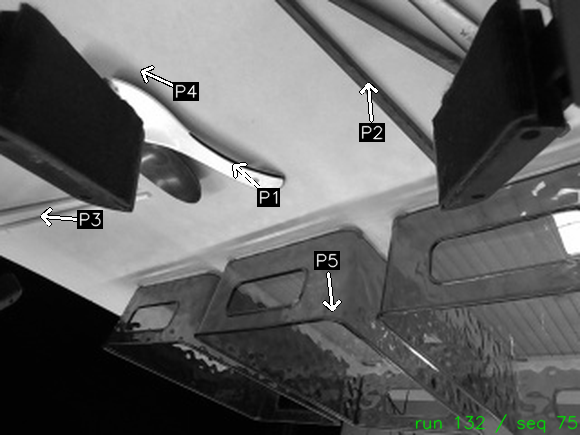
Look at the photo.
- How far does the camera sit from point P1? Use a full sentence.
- Point P1 appears at a camera distance of 10.0 inches.
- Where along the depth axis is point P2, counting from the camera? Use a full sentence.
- From where the picture was taken, point P2 is about 7.6 inches away.
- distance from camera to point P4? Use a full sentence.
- By my estimate, point P4 is 9.1 inches from the camera.
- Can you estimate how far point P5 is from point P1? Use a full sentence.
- Point P1 and point P5 sit about 4.4 inches from each other.
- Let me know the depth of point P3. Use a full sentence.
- Point P3 appears at a camera distance of 16.0 inches.
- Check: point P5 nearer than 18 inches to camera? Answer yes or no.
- yes
